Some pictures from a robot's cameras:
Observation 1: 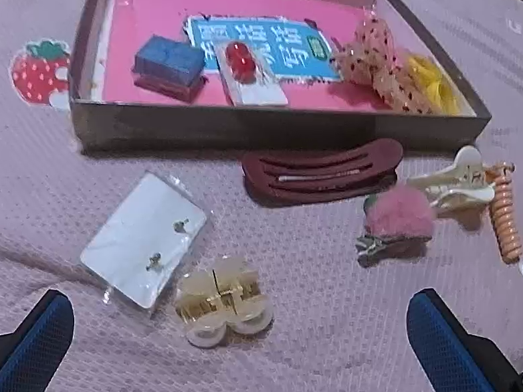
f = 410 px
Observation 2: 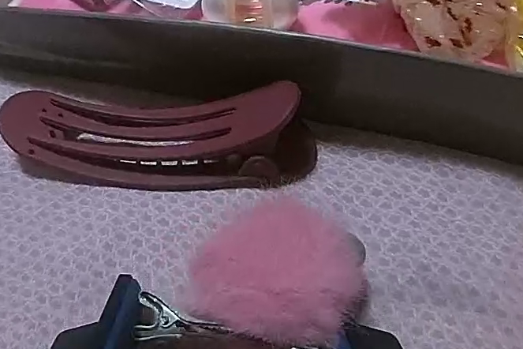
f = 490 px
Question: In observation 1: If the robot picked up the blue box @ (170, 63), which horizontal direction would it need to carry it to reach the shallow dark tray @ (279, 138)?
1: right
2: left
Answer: 1

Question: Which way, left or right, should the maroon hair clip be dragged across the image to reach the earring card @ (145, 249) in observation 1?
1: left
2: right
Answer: 1

